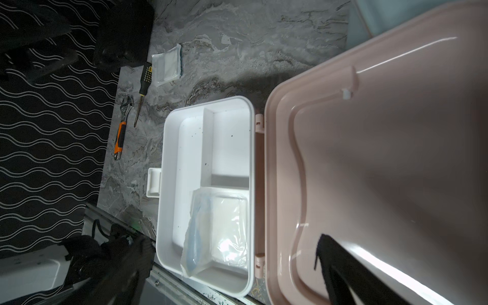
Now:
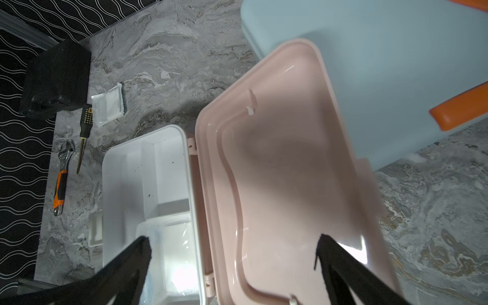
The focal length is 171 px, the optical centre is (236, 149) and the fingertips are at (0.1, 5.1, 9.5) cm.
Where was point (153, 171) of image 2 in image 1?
[210, 141]
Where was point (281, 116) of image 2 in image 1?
[394, 107]
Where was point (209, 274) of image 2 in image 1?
[260, 256]
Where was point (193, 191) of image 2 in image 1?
[254, 170]
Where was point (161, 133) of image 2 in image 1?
[225, 103]
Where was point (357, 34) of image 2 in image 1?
out of view
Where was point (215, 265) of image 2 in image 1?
[268, 250]
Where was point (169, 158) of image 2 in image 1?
[229, 131]
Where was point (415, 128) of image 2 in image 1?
out of view
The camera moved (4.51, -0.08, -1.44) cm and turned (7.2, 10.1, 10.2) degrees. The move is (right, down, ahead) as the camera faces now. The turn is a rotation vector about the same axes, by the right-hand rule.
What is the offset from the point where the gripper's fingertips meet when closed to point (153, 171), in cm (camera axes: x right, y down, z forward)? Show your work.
In image 1: (210, 141)
Lens distortion: small
Without the rotation = (210, 141) rotated by (-7.2, -10.1, -10.2) degrees = (179, 170)
Disparity in x = 179 − 153 = 26 px
Pixels from centre = 179 − 236 = -57 px
Depth = (focal length × move right − pixels from centre × move ahead) / disparity = (171 × 4.51 − (-57) × (-1.44)) / 26 = (771.21 − 82.08) / 26 = 689.13 / 26 = 26.5 cm
Right of the camera = (x − centre x) × depth / focal length = (153 − 236) × 26.5 / 171 = -12.9 cm
Down from the camera = (y − centre y) × depth / focal length = (171 − 149) × 26.5 / 171 = 3.4 cm
Offset = (right, down, depth) − fingertips = (-12.9, 3.4, 26.5) − (0.1, 5.1, 9.5) = (-13.0, -1.7, 17.0) cm
Would the fingertips close on that exact spot? no
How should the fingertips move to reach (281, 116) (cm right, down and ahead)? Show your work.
In image 1: (394, 107)
Lens distortion: small
Without the rotation = (394, 107) rotated by (-7.2, -10.1, -10.2) degrees = (336, 112)
Disparity in x = 336 − 281 = 55 px
Pixels from centre = 336 − 236 = 100 px
Depth = (focal length × move right − pixels from centre × move ahead) / disparity = (171 × 4.51 − 100 × (-1.44)) / 55 = (771.21 − (-144)) / 55 = 915.21 / 55 = 16.6 cm
Right of the camera ≈ 4.4 cm
Down from the camera ≈ -3.0 cm
Offset = (right, down, depth) − fingertips = (4.4, -3.0, 16.6) − (0.1, 5.1, 9.5) = (4.3, -8.1, 7.1) cm
Would the fingertips close on that exact spot? no
